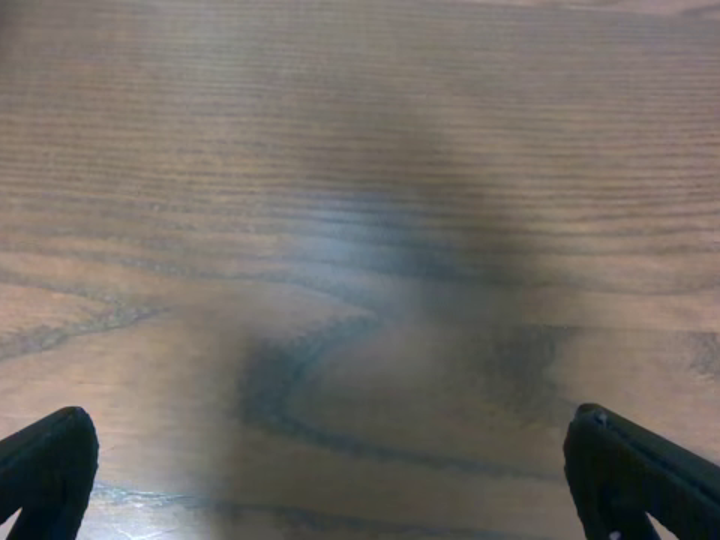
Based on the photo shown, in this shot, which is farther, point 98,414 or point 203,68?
point 203,68

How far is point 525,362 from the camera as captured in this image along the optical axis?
0.611 feet

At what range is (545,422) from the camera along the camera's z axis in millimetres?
178

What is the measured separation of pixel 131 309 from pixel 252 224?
0.187ft

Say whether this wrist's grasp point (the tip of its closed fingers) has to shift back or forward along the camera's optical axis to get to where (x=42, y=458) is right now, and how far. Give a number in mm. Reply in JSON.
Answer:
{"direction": "back", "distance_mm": 19}

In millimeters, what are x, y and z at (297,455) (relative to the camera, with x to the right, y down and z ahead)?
(-21, 63, 164)

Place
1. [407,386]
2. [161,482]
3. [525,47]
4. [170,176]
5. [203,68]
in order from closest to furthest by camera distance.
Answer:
[161,482]
[407,386]
[170,176]
[203,68]
[525,47]

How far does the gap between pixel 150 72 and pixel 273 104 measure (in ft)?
0.199

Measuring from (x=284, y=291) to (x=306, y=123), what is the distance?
81 millimetres

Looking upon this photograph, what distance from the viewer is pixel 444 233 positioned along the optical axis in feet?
0.669

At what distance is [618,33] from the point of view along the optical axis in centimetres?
26.4

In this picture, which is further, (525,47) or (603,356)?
(525,47)

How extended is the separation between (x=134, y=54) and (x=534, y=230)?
0.659 ft

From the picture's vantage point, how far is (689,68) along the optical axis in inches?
10.18

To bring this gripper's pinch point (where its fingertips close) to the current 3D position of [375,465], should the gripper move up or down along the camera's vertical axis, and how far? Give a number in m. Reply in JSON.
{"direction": "down", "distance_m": 0.032}

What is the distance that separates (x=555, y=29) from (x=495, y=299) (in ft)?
0.525

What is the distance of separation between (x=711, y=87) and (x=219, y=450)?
0.286m

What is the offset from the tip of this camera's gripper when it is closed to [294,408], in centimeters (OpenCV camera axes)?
(-1.6, 1.4, 7.5)

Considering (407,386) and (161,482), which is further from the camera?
(407,386)

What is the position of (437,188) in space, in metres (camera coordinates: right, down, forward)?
(0.033, -0.035, 0.212)

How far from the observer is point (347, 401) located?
17.3 cm

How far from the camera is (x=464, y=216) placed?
0.208m

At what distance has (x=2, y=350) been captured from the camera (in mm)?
164

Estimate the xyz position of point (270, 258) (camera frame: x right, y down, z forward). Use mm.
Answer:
(-35, -4, 191)

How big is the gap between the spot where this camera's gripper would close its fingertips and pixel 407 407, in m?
0.084

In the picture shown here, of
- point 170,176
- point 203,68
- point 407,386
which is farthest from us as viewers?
point 203,68

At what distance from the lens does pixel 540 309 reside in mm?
195
